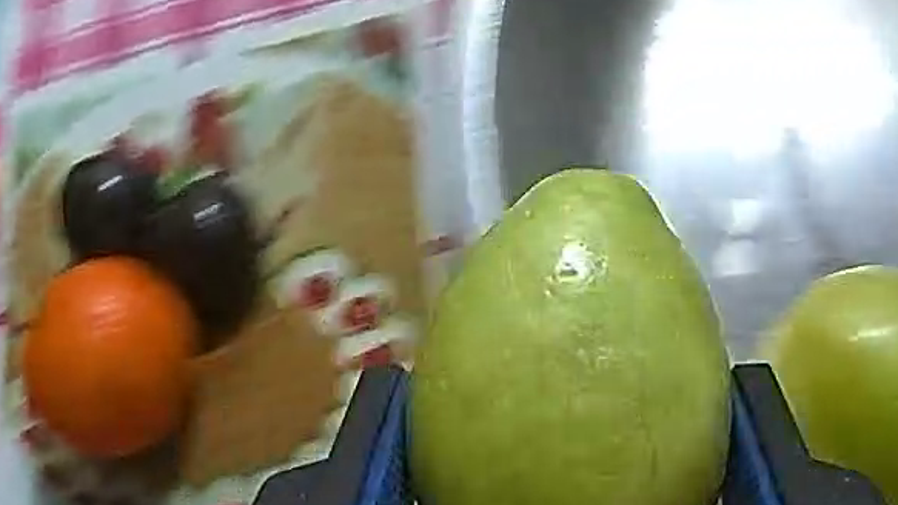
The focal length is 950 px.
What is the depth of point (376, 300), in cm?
18.8
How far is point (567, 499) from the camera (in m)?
0.094
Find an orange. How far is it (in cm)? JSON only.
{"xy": [113, 337], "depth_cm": 16.0}
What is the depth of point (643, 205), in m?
0.112
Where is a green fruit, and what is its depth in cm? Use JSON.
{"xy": [575, 385], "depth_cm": 9.7}
